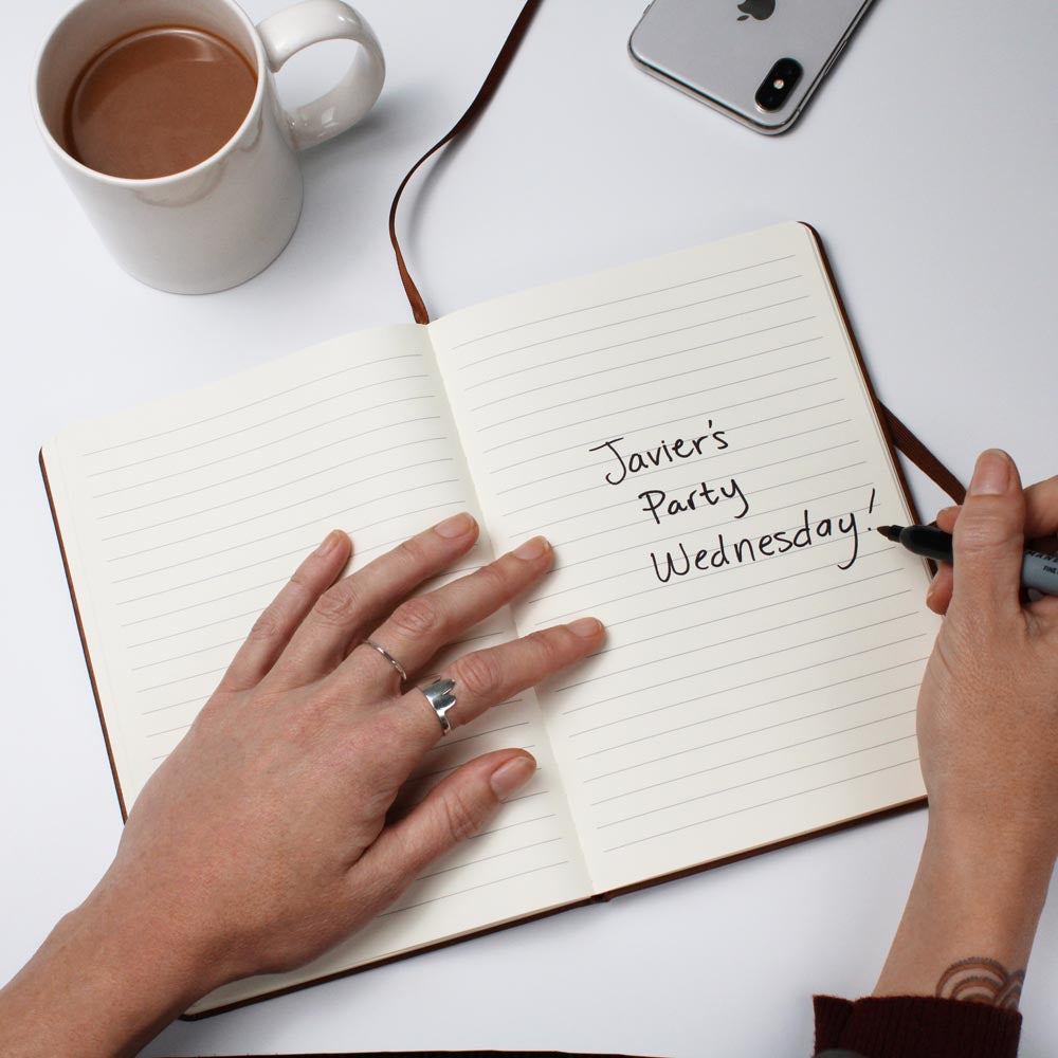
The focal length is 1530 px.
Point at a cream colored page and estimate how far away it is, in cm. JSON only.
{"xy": [245, 533], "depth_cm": 54.0}
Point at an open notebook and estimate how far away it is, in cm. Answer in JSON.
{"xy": [638, 522], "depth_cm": 53.9}
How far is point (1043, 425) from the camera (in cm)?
56.1
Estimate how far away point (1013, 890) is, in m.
0.493
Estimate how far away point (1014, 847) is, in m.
0.494
